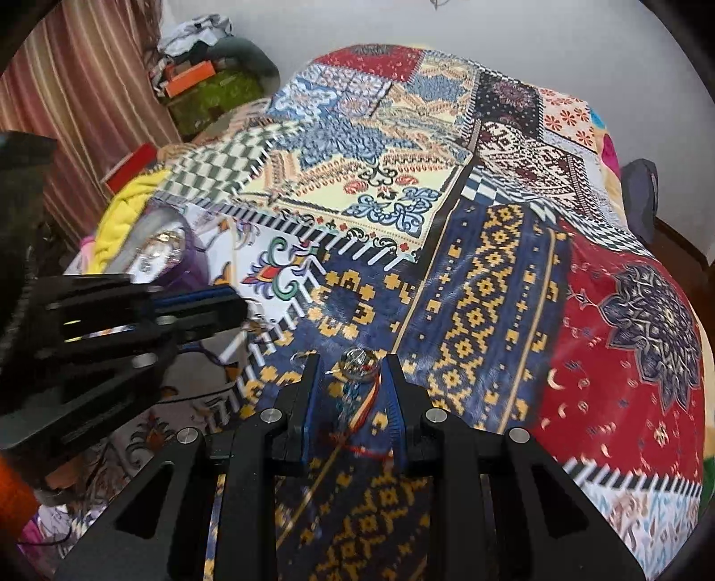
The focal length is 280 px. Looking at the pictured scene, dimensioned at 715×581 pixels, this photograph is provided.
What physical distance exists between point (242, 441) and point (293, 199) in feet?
0.547

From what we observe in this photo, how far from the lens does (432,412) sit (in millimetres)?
78

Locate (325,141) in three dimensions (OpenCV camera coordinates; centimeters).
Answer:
(-2.0, -13.8, 21.9)

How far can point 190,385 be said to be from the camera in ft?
0.479

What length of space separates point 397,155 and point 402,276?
0.360ft

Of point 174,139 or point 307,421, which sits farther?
point 174,139

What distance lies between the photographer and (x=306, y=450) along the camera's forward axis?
7.0 cm

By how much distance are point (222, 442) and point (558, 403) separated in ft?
0.485

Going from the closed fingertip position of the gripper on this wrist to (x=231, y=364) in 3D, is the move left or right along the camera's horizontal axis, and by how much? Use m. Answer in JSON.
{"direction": "left", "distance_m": 0.071}

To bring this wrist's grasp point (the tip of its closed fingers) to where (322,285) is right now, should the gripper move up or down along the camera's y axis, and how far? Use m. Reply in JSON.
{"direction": "up", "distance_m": 0.043}

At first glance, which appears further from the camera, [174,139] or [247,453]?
[174,139]

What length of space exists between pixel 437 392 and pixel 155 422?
173 mm

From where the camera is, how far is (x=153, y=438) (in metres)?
0.125

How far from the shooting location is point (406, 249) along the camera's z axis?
0.157 metres

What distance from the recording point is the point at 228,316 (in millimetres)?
132

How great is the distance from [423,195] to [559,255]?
0.326ft

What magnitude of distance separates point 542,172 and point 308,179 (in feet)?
1.218

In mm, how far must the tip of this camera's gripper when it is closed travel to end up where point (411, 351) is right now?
39

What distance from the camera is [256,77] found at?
123.1cm

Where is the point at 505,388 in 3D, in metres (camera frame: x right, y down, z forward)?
(0.085, 0.050, 0.126)

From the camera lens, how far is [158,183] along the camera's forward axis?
417 millimetres

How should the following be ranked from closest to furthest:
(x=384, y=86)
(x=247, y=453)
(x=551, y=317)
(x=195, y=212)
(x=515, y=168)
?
1. (x=247, y=453)
2. (x=551, y=317)
3. (x=195, y=212)
4. (x=515, y=168)
5. (x=384, y=86)

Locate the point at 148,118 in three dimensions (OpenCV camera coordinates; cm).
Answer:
(-125.3, -111.0, 111.2)

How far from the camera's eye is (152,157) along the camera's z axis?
0.883 meters

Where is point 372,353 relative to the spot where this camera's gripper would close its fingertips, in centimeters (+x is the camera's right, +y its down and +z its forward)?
(1.3, -0.4, 2.4)

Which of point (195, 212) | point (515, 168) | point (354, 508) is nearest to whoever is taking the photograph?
point (354, 508)

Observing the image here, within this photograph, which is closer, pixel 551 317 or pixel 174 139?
pixel 551 317
